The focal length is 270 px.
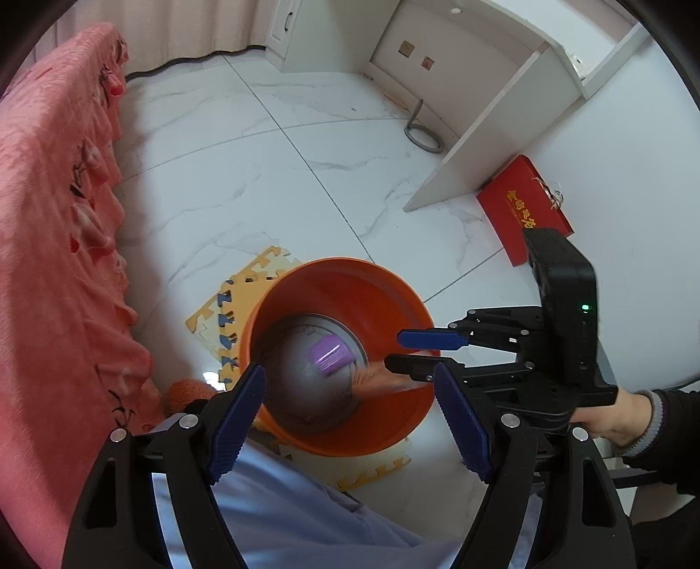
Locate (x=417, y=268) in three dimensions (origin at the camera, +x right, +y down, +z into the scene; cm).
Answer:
(21.0, -10.0, 79.4)

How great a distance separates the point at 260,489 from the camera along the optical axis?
0.174m

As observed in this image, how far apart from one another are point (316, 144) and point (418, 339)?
88.0 cm

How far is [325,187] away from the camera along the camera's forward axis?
0.788 m

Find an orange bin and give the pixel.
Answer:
[306,280]

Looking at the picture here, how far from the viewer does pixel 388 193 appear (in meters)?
0.865

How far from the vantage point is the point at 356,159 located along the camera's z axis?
877 mm

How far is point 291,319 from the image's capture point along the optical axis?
1.686 ft

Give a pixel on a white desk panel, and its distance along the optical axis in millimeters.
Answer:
(490,131), 548 millimeters

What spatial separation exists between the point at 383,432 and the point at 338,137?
0.986 metres

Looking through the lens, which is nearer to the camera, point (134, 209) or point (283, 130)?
point (134, 209)

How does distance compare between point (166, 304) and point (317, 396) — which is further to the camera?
point (166, 304)

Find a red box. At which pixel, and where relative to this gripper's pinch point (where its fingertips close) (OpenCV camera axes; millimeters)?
(521, 205), offset (677, -406, 714)

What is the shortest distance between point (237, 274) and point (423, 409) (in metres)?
0.518

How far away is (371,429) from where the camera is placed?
363 mm

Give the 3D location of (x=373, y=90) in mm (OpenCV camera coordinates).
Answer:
(143, -1153, 1137)

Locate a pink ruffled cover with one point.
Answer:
(53, 219)

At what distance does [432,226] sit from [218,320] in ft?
2.391

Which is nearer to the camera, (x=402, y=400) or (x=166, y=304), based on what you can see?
(x=402, y=400)

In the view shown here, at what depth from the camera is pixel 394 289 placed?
0.333 metres

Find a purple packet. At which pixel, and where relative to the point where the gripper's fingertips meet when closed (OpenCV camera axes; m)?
(330, 355), offset (-0.031, 0.067, 0.372)

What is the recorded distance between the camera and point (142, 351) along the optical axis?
316 mm
